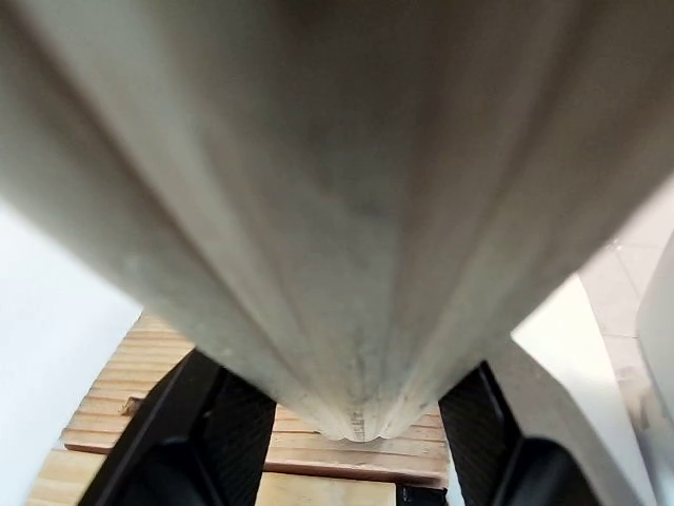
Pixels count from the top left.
The z-distance from the camera to the spot at (391, 477) is 11.5cm.
Of the pair the spot at (358, 400) and the spot at (151, 372), the one farther out is the spot at (151, 372).
Comparing how far the spot at (5, 317) and the spot at (372, 391) are from the camera, the nearer is the spot at (372, 391).
The distance between the camera and the spot at (522, 352) comes out to 6.6cm.
The spot at (76, 43) sits 3.1cm from the camera.
The direct distance between the spot at (76, 43) and the spot at (5, 317) works out to 41.2cm.
